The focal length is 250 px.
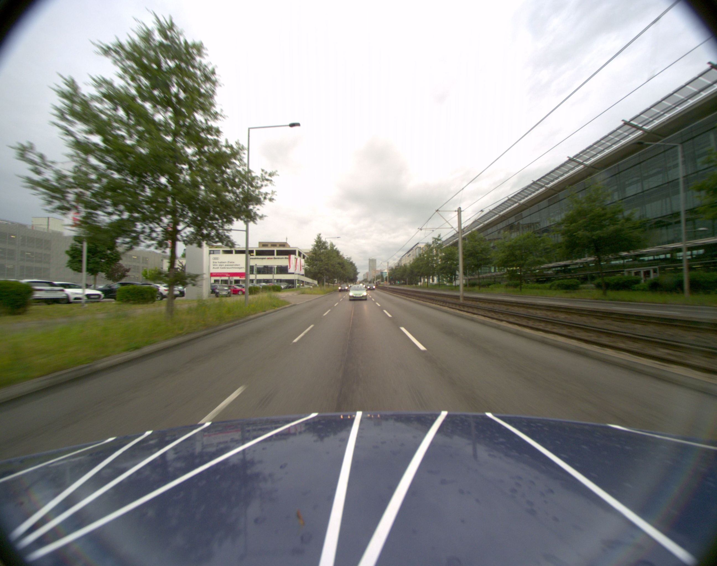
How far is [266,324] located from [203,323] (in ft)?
7.80

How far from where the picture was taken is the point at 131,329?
669 cm

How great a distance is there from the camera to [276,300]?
1949cm

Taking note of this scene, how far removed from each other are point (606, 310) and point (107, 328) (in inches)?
822

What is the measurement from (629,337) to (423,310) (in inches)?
335

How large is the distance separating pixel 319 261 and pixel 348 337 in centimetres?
3897

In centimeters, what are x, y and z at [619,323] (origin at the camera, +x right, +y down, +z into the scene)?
(906, 131, 880)

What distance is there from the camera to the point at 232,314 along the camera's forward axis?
11951 mm

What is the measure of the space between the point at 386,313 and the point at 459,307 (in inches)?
244

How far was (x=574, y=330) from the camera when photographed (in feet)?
27.1

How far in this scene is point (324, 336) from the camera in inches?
322

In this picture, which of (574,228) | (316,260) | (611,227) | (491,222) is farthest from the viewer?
(491,222)

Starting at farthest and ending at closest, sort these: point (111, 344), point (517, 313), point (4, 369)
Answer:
point (517, 313) > point (111, 344) > point (4, 369)

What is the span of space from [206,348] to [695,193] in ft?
87.9

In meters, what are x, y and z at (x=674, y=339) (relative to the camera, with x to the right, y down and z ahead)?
(8.24, 1.41, 6.60)

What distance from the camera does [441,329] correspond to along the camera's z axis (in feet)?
28.6

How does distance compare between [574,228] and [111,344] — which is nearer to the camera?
[111,344]

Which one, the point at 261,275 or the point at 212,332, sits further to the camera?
the point at 261,275

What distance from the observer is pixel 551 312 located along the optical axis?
1184 cm

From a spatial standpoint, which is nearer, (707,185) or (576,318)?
(576,318)

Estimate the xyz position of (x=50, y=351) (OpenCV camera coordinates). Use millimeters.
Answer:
(-6403, 1355, 5211)

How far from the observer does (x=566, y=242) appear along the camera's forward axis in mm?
23365

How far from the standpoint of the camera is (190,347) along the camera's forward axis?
23.7 feet
